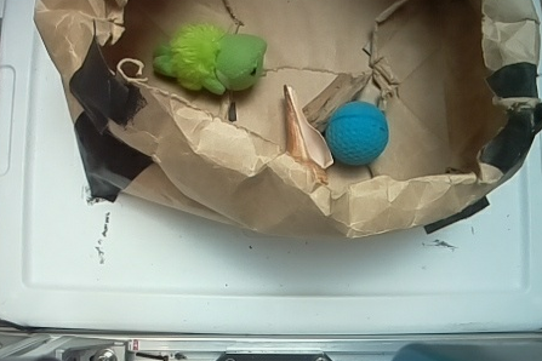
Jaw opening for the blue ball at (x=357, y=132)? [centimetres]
4.0 cm
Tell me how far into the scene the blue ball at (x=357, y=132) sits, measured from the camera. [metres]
0.248 m
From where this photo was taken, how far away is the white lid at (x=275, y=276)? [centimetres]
28.1 cm
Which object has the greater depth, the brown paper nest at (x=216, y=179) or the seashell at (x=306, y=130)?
The seashell
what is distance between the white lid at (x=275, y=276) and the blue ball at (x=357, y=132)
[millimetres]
109 mm
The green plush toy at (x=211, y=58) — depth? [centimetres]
25.3 cm
